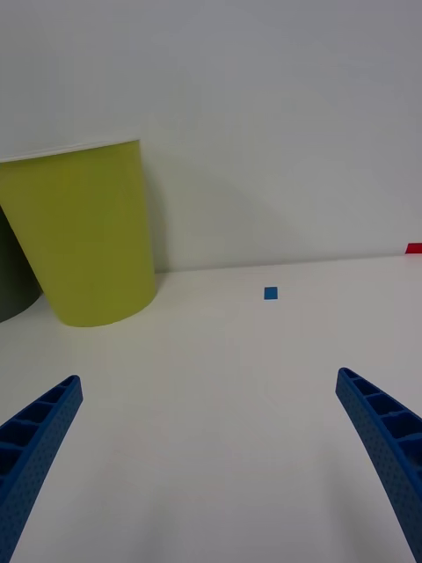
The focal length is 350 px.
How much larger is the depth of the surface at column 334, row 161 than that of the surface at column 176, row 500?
Roughly 10.8 inches
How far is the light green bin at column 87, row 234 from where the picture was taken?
Roughly 16.6 inches
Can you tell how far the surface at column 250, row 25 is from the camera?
Roughly 18.0 inches
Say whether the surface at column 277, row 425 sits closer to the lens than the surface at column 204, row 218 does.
Yes
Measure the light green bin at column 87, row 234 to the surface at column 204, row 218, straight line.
Roughly 8.7 inches
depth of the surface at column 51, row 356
Roughly 16.9 inches
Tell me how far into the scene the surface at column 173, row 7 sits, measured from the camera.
Roughly 18.0 inches
